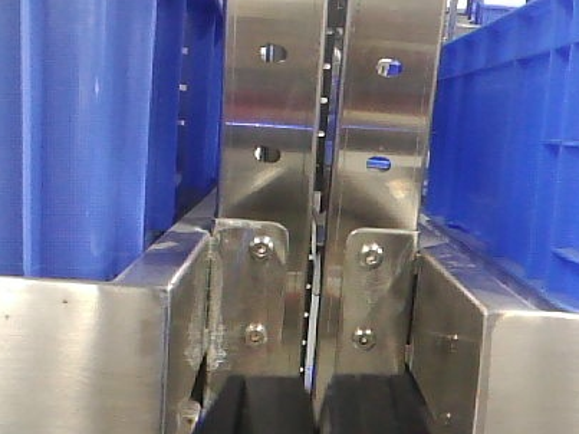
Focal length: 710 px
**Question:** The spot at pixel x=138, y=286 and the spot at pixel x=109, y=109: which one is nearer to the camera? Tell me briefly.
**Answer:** The spot at pixel x=138, y=286 is nearer.

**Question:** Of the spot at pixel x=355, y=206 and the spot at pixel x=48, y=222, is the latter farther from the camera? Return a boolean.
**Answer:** false

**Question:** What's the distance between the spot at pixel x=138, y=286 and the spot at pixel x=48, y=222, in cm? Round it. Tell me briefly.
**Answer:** They're about 6 centimeters apart.

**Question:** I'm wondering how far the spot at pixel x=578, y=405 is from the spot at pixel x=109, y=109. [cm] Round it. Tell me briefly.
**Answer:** It's about 21 centimeters.

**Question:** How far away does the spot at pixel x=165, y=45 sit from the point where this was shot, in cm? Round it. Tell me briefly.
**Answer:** Close to 35 centimeters.

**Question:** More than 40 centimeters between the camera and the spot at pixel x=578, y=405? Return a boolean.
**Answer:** false

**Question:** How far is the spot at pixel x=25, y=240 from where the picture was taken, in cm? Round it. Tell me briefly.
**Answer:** 27 centimeters, roughly.

